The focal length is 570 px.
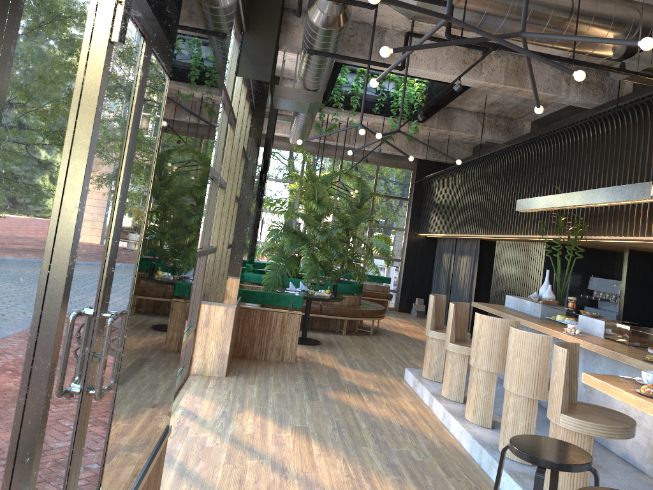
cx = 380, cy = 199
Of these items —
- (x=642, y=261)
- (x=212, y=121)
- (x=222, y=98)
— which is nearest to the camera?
(x=212, y=121)

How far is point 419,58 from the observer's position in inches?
294

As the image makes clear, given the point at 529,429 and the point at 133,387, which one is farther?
the point at 529,429

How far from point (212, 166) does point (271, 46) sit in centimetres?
155

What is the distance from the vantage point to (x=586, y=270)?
899cm

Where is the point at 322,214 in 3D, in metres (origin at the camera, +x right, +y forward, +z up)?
(-1.11, 10.79, -0.29)

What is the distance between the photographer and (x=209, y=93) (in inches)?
81.3

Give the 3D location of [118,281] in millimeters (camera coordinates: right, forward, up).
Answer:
(-621, 1345, -193)

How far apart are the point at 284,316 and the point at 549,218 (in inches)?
150

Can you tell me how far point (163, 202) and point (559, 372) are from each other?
2.97m

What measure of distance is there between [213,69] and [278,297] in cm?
550

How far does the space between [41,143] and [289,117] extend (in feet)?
37.9

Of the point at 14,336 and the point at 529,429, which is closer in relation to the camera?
the point at 14,336

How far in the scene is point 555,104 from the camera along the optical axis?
9.83m

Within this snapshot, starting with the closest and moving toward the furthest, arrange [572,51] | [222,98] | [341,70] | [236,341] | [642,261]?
[572,51], [222,98], [236,341], [642,261], [341,70]

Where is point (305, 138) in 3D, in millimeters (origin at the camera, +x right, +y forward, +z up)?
(-1493, 11297, 1228)

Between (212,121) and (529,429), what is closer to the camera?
(212,121)

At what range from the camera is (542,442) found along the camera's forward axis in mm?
2998

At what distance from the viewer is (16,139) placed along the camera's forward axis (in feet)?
4.34

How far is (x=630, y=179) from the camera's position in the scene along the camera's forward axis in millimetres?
6159

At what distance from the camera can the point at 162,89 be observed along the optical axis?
54.6 inches

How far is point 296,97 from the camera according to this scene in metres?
7.37

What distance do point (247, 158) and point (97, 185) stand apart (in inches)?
197
